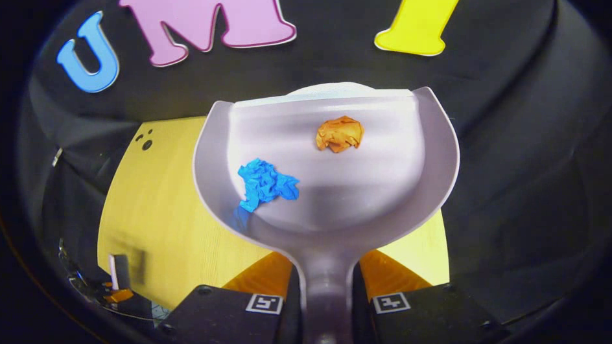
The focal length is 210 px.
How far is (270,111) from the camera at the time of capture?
17.7cm

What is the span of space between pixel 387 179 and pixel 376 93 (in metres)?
0.08

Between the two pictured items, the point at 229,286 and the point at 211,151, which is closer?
the point at 229,286

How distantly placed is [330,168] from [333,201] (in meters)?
0.03

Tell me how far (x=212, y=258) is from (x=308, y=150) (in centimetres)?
24.2

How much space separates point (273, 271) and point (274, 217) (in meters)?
0.06

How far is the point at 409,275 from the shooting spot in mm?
88

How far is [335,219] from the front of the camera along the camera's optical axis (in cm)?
14.7

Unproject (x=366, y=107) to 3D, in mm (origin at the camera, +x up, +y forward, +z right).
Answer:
(61, 163, 51)

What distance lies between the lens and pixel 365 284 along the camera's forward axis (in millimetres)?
86

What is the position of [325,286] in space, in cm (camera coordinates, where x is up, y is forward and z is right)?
(-7.0, 9.5, 0.9)

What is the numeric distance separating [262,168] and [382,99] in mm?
122

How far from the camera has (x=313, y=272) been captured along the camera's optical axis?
0.10 metres

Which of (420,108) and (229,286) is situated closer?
(229,286)

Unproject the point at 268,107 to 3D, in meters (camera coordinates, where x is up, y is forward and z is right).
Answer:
(0.066, 0.177, -0.035)

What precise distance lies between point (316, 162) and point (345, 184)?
3.0cm

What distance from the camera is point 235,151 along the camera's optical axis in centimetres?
17.8

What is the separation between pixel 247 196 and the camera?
0.16m

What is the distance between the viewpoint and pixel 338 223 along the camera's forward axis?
146mm

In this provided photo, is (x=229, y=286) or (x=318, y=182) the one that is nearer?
(x=229, y=286)

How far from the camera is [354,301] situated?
75 mm
